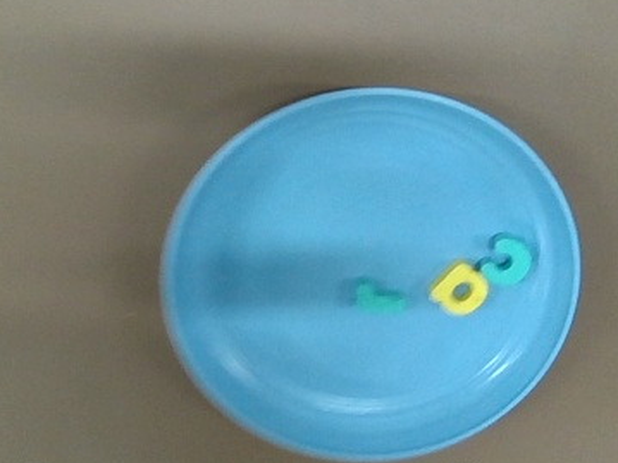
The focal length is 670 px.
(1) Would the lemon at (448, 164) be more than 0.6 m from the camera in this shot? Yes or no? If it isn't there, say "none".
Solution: none
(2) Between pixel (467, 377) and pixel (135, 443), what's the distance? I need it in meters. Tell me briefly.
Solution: 0.190 m or so.
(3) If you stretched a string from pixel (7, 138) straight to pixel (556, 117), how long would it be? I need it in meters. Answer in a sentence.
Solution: I'd say 0.261 m.
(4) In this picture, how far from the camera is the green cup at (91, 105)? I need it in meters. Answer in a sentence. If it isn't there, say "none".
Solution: none
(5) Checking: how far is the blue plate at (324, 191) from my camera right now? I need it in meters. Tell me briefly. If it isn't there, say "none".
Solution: 0.322 m from the camera.
